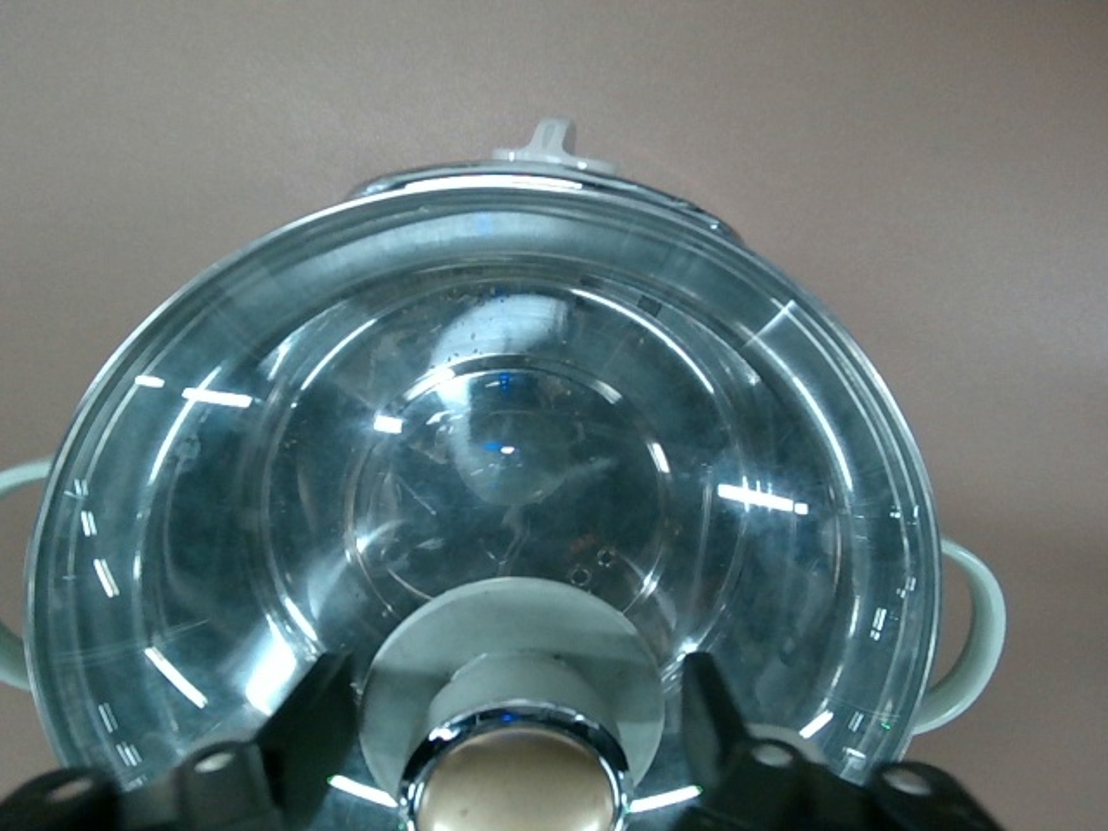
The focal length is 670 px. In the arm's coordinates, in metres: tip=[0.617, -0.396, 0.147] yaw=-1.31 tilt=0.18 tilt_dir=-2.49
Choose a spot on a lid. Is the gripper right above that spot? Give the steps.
Lid: at (475, 373)
Going straight down, the gripper lands at: (517, 676)
Gap right in the image ≈ -0.009 m
Gap up in the image ≈ 0.068 m
Image right, in the arm's axes = (cos(yaw), sin(yaw)) = (cos(-1.31), sin(-1.31)) = (0.258, -0.966)
Image up, in the arm's axes = (-sin(yaw), cos(yaw)) = (0.966, 0.258)
Move = gap right × image right + gap up × image up = -0.009 × (0.258, -0.966) + 0.068 × (0.966, 0.258) = (0.063, 0.026) m
Goal = tip + move = (0.617, -0.396) + (0.063, 0.026) = (0.680, -0.370) m
Length of the move = √(0.063² + 0.026²) = 0.068 m
Lined up (within 0.02 m)? 0.068 ≥ 0.02, so no
